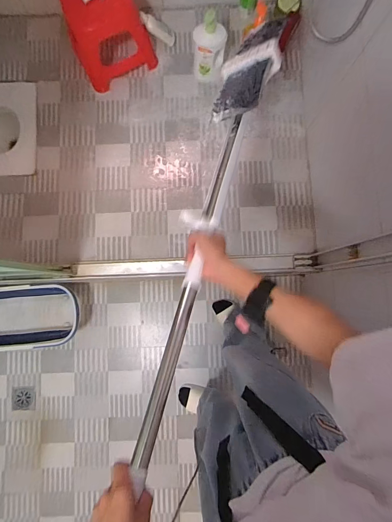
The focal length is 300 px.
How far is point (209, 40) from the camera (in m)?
1.13
